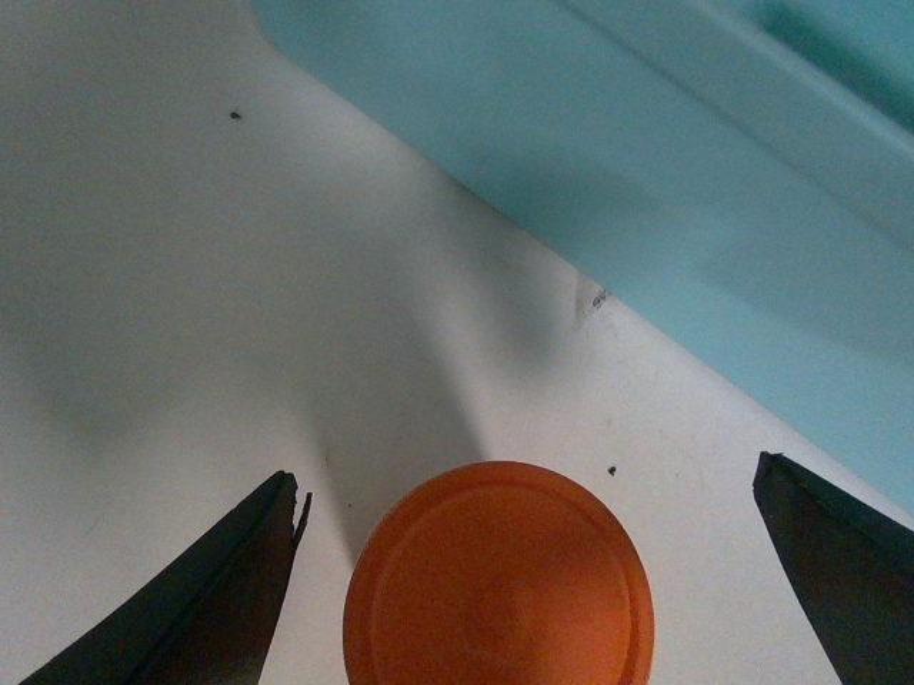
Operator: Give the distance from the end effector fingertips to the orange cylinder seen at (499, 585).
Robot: approx 2.1cm
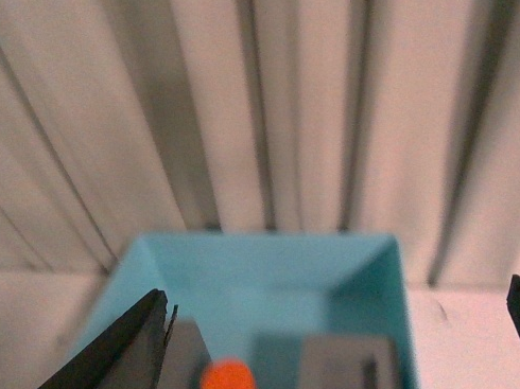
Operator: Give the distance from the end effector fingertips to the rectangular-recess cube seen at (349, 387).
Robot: approx 29.2cm
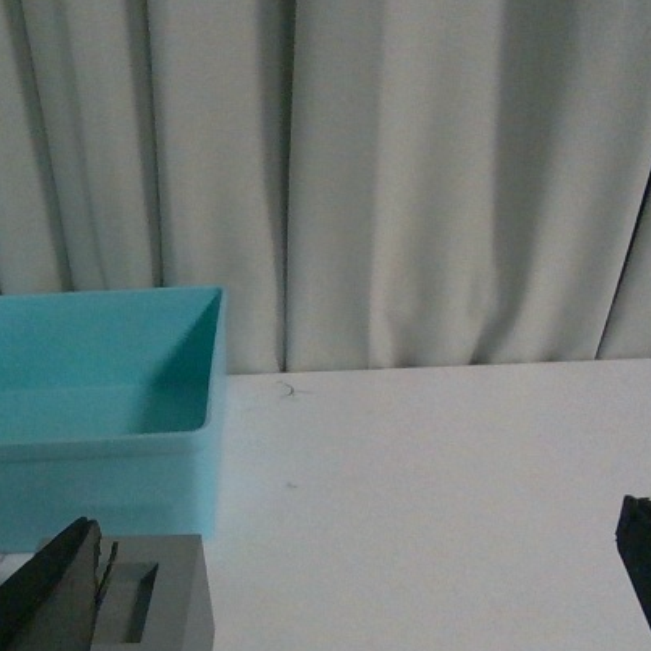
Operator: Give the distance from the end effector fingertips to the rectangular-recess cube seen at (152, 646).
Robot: approx 22.7cm
